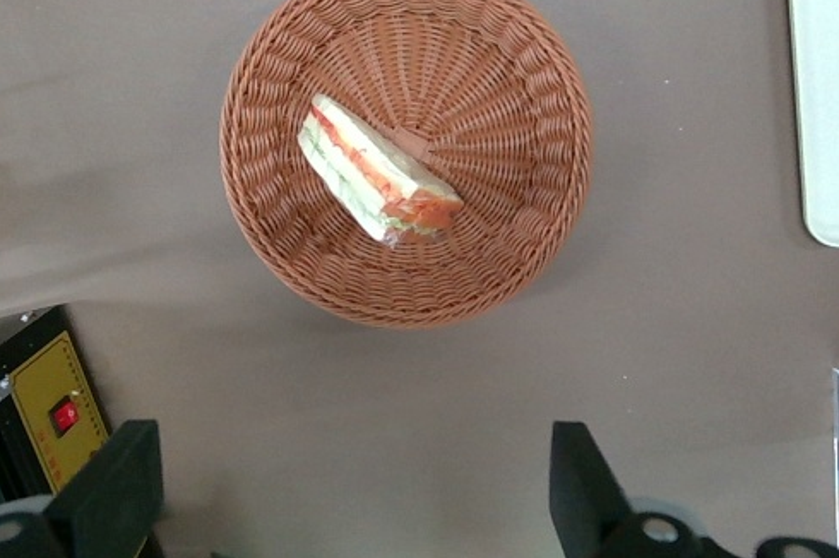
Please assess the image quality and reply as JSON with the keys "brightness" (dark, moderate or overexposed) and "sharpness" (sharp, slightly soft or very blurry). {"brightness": "moderate", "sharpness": "slightly soft"}
How far should the end effector advance along its axis to be level with the sandwich at pixel (x=377, y=173)? Measure in cm. ~31.7 cm
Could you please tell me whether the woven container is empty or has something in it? It has something in it.
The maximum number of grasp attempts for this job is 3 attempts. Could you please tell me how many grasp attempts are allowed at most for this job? At most 3 grasp attempts are allowed for this job.
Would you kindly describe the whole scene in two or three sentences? A round brown wicker basket holding a sandwich sits on a plain grey surface. Two dark gripper fingers reach in from the bottom edge, and a black and yellow device with a red switch is partly visible at the lower left. Part of a pale, rounded-corner object shows at the upper right.
gripper pushed 90 cm where it points... still short of the basket at pixel (x=545, y=72)? Answer yes or no. No
